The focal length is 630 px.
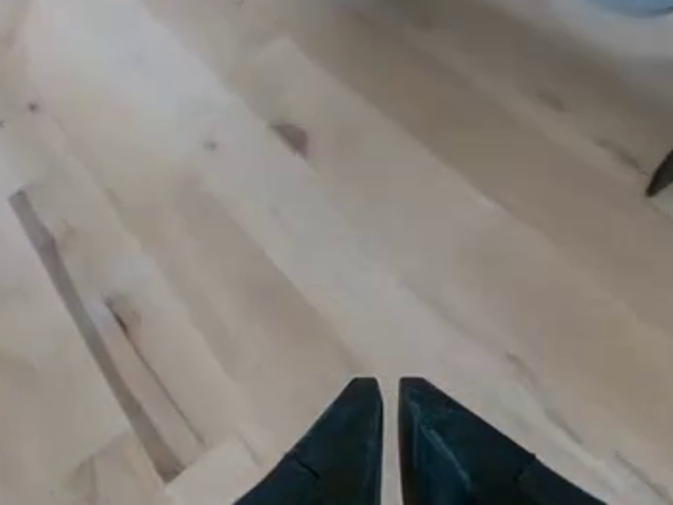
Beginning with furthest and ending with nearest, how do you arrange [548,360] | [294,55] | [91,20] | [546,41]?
[91,20], [294,55], [546,41], [548,360]

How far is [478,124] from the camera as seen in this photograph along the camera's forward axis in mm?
293

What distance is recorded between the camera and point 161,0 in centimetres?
40.6

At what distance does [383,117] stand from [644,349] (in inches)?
6.26

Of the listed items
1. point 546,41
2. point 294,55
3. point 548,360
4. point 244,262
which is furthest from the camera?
point 294,55

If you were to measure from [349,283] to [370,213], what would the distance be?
36mm

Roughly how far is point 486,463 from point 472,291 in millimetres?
180

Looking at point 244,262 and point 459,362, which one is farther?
point 244,262

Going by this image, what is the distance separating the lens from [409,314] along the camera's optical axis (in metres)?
0.248

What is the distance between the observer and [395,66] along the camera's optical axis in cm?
32.6

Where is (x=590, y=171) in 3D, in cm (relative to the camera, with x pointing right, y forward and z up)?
(10.7, 26.6, 3.4)

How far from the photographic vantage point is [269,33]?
14.31 inches

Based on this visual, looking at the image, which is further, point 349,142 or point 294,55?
point 294,55

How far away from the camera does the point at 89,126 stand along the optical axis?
35.4 centimetres

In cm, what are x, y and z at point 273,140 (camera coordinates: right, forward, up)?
(-3.2, 31.7, 5.6)

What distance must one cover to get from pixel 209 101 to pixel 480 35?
0.478 feet

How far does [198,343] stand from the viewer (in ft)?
0.857

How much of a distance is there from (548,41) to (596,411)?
0.615ft

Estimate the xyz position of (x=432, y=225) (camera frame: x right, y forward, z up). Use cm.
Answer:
(4.1, 26.9, 1.1)

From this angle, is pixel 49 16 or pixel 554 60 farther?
pixel 49 16

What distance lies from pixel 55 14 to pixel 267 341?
0.305 meters

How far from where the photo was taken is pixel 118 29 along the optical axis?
399mm

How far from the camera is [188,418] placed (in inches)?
9.58
